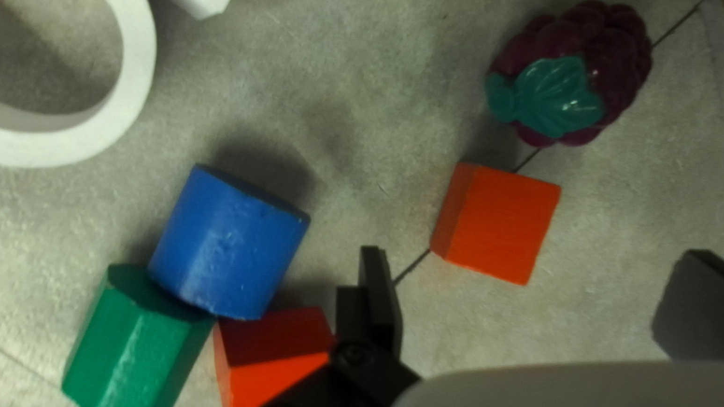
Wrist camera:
**Hey, how wide's the orange-red cube? Roughly is fine.**
40 mm

**depth from camera for the dark berry
Roughly is fine.**
163 mm

**How far back from the lens is the orange-red cube? Roughly is fine.**
187 mm

